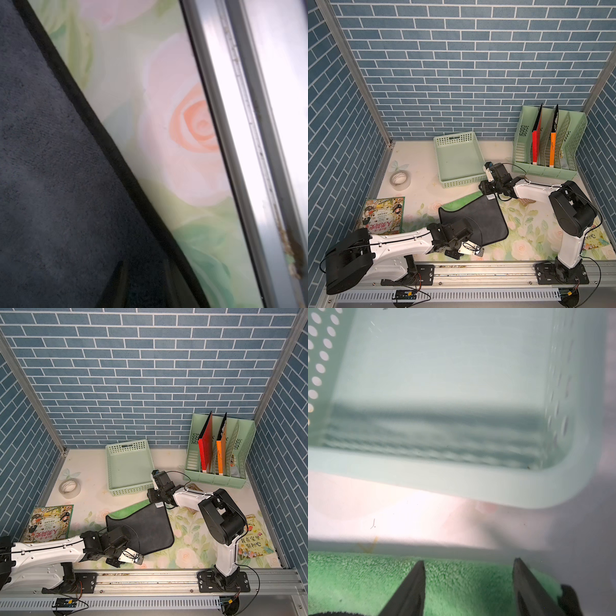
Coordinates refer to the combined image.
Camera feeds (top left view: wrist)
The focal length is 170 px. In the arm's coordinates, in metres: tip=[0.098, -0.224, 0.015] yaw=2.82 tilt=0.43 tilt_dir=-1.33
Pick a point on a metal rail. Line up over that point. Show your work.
Metal rail: at (278, 133)
Spot straight below the gripper: (149, 253)
Gap right in the picture ≈ 0.061 m
Gap up in the picture ≈ 0.063 m
Picture right, in the arm's axes = (cos(yaw), sin(yaw)) = (cos(2.82), sin(2.82)) = (-0.949, 0.316)
Picture up, in the arm's axes = (-sin(yaw), cos(yaw)) = (-0.316, -0.949)
Move = gap right * picture right + gap up * picture up = 0.061 * (-0.949, 0.316) + 0.063 * (-0.316, -0.949) = (-0.078, -0.041) m
New position = tip + move = (0.098, -0.224) + (-0.078, -0.041) = (0.020, -0.265) m
Length of the move = sqrt((-0.078)^2 + (-0.041)^2) = 0.088 m
Lined up to begin with (within 0.02 m)? 0.088 >= 0.02, so no
